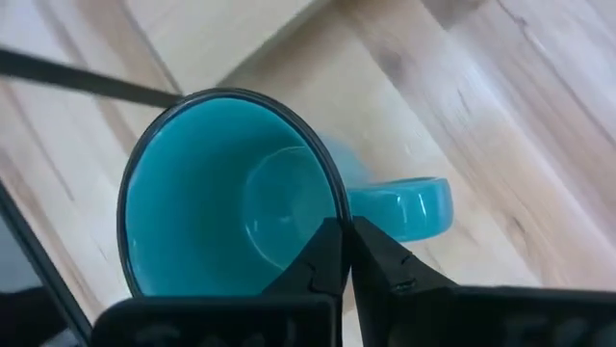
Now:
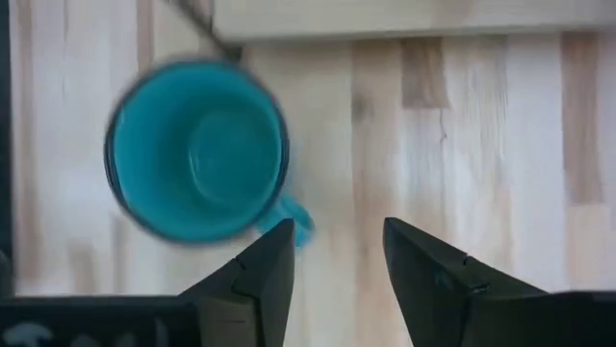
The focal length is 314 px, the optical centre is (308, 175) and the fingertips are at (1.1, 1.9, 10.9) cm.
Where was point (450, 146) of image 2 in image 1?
[540, 30]
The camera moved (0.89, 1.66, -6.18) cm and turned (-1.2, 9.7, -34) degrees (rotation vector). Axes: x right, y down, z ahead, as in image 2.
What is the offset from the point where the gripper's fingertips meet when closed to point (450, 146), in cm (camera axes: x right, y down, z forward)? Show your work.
Same point in image 1: (540, 30)
Lens distortion: small
Corrected for the turn = (540, 30) rotated by (1.2, -9.7, 34) degrees = (506, 163)
Disparity in x = 506 − 450 = 56 px
Pixels from centre = 506 − 308 = 198 px
Depth = (focal length × move right − pixels from centre × move ahead) / disparity = (314 × 0.89 − 198 × (-6.18)) / 56 = (279.46 − (-1223.64)) / 56 = 1503.1 / 56 = 26.8 cm
Right of the camera = (x − centre x) × depth / focal length = (450 − 308) × 26.8 / 314 = 12.1 cm
Down from the camera = (y − centre y) × depth / focal length = (146 − 175) × 26.8 / 314 = -2.5 cm
From the fingertips = (right, down, depth) − fingertips = (12.1, -2.5, 26.8) − (1.1, 1.9, 10.9) = (11.0, -4.4, 15.9) cm
Between the fingers? no
